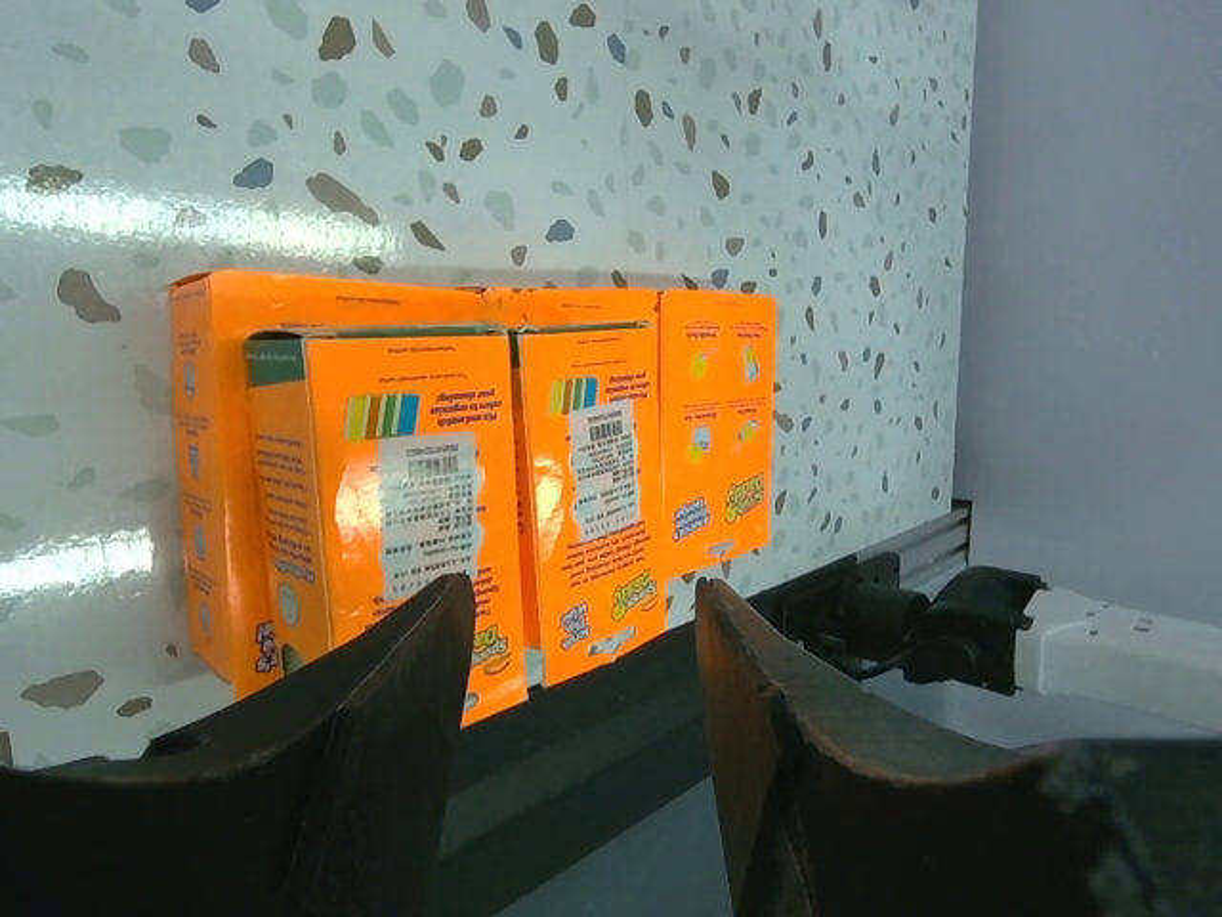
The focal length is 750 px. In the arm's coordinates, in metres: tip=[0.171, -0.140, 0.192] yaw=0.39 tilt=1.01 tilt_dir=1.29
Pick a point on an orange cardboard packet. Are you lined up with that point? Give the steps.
Orange cardboard packet: pixel (379, 425)
Where the gripper would land if lowered straight down: (357, 520)
Gap right in the picture ≈ 0.008 m
Gap up in the picture ≈ 0.027 m
Picture right, in the arm's axes = (cos(yaw), sin(yaw)) = (cos(0.39), sin(0.39)) = (0.925, 0.380)
Picture up, in the arm's axes = (-sin(yaw), cos(yaw)) = (-0.380, 0.925)
Move = gap right · picture right + gap up · picture up = 0.008 · (0.925, 0.380) + 0.027 · (-0.380, 0.925) = (-0.003, 0.028) m
Target = tip + move = (0.171, -0.140) + (-0.003, 0.028) = (0.168, -0.112) m
Distance to move = √((-0.003)² + 0.028²) = 0.028 m
Lined up (within 0.02 m)? 0.028 ≥ 0.02, so no
